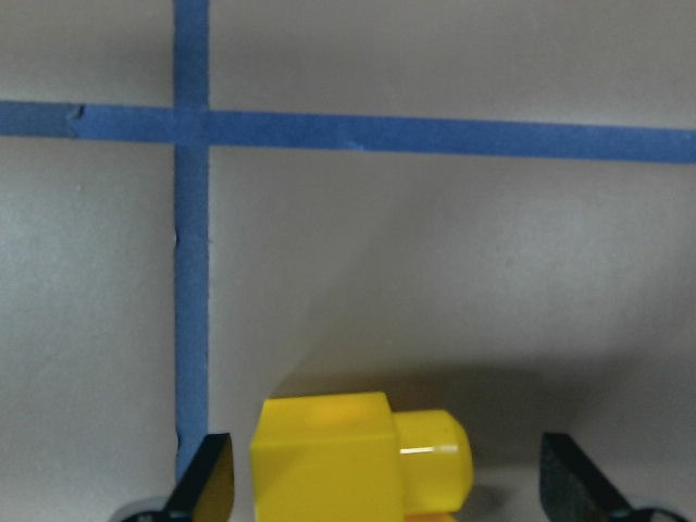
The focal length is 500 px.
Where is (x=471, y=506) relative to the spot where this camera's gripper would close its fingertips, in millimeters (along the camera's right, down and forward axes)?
(26, 21, 2)

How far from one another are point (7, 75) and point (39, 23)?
0.058ft

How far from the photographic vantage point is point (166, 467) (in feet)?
0.520

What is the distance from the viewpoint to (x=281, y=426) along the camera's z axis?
0.134 meters

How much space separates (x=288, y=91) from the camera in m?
0.147

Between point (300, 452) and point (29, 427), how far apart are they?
3.64 inches

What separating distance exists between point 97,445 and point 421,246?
11.8 centimetres

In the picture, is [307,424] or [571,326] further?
[571,326]

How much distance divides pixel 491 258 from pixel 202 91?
98 mm

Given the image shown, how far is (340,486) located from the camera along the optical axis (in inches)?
4.96

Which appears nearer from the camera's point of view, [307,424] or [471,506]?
[307,424]

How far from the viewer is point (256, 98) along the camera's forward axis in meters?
0.147

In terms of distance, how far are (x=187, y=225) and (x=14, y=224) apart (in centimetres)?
5.1

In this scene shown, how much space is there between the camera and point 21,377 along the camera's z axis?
0.154 m

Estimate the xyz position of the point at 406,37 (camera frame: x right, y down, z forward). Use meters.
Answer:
(0.016, -0.065, 0.146)

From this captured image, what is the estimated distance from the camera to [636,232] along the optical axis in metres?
0.153

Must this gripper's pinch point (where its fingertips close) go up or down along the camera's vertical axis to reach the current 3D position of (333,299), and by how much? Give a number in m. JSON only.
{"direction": "up", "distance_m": 0.046}

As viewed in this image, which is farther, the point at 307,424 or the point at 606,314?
the point at 606,314

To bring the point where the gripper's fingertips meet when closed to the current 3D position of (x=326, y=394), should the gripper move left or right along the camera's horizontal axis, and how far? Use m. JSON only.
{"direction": "left", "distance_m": 0.020}

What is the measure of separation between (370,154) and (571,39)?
67 mm

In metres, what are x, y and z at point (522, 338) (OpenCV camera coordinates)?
(0.053, 0.023, 0.156)

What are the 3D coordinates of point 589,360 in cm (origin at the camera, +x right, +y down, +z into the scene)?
(7.5, 3.0, 15.7)

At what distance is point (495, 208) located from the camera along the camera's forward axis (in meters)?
0.152

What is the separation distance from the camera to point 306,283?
15.3 cm

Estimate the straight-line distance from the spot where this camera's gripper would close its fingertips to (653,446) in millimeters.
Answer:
84
